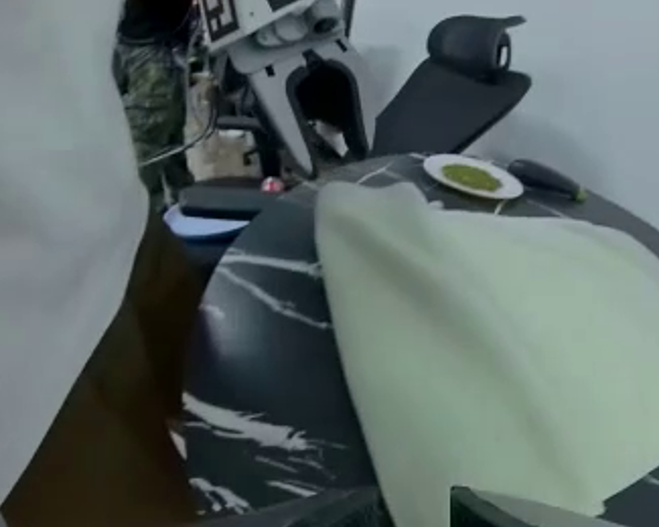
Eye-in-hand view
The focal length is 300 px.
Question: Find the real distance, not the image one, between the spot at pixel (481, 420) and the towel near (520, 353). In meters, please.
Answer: Estimated: 0.064 m.

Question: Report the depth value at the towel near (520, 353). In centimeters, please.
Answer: Estimated at 17.6 cm.

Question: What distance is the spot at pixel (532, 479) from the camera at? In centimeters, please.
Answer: Maybe 11.1 cm.

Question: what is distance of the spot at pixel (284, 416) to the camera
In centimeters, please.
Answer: Its depth is about 16.1 cm.

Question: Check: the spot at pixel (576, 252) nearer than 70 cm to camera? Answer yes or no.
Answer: Yes

